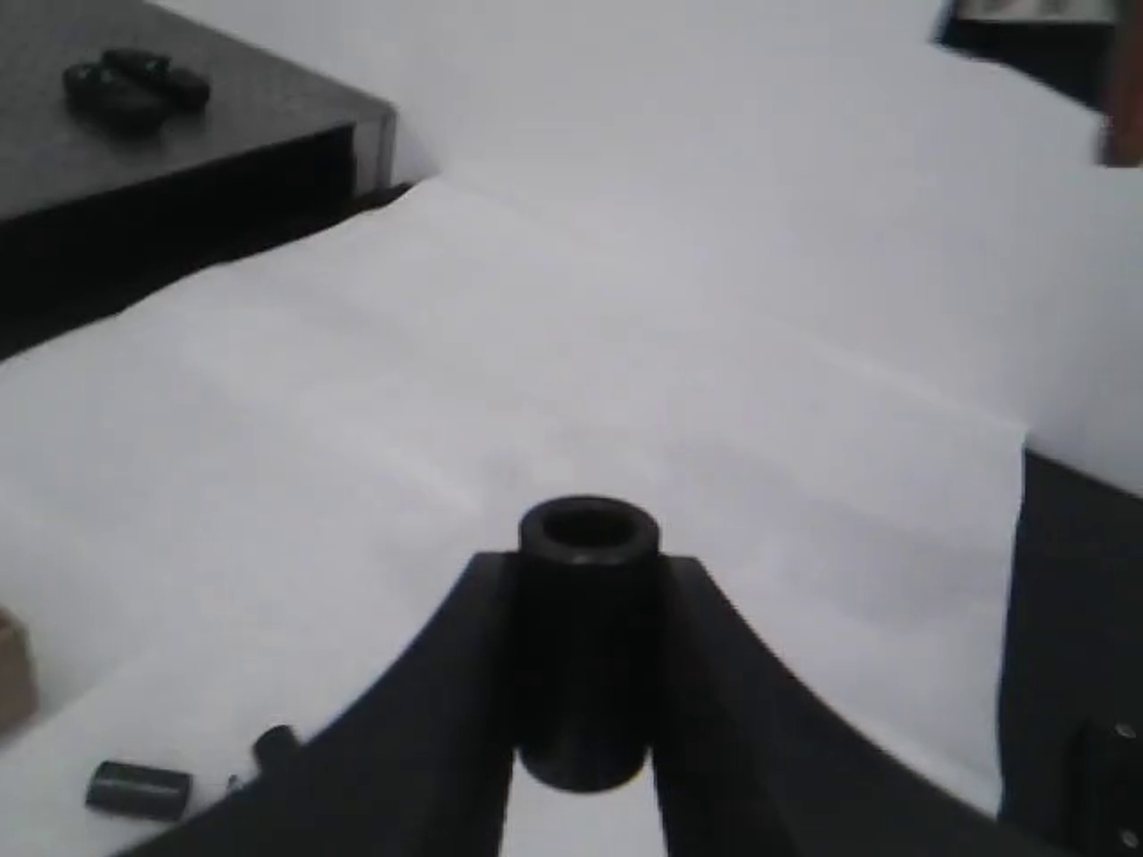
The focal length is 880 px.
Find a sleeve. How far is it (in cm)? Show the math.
Pixel: (586, 688)
Endpoints: (586, 497), (586, 791)
Apparent span = 791 - 497 = 294 px
Real span: about 3.6 cm
Depth = focal length * real span / apparent span = 880 * 3.6 / 294 = 10.8 cm
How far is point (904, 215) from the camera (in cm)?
64.3
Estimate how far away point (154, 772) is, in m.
0.352
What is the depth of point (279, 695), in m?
0.401
